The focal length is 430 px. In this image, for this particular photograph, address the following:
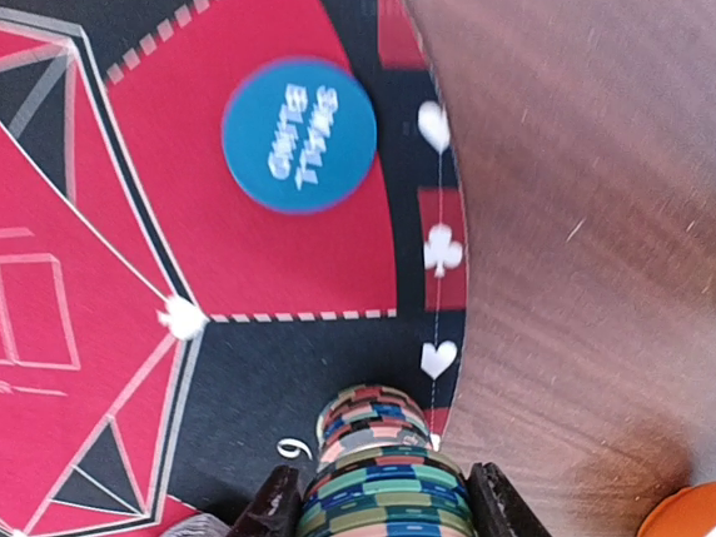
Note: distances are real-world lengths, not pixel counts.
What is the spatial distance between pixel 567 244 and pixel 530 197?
0.03 meters

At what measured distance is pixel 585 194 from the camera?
0.483 ft

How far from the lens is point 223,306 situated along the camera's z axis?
0.14 metres

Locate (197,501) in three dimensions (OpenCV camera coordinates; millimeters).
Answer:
(-72, 103, 162)

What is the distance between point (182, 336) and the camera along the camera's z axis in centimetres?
14.4

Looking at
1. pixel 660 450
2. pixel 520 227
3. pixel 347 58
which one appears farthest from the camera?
pixel 660 450

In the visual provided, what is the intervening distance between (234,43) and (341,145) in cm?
5.0

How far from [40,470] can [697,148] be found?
0.35m

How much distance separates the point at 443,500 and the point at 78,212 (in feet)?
0.48

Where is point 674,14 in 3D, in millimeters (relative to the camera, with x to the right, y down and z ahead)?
(143, -116, 131)

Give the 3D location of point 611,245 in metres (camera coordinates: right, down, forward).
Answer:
(0.104, -0.009, 0.153)

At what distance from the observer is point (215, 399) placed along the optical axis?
15.0 centimetres

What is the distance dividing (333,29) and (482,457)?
7.08 inches

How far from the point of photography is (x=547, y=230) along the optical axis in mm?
149

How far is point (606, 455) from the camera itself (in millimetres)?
181

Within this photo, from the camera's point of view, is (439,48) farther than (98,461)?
No

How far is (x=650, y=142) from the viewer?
144mm

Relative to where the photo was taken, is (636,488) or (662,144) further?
(636,488)

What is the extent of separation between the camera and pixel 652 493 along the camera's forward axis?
0.644 ft

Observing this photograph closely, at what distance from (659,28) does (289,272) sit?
0.615 feet

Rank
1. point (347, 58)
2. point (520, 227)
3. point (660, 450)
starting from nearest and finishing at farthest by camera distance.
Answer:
point (347, 58) → point (520, 227) → point (660, 450)

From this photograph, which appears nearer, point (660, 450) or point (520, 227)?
point (520, 227)

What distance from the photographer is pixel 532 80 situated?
135 mm
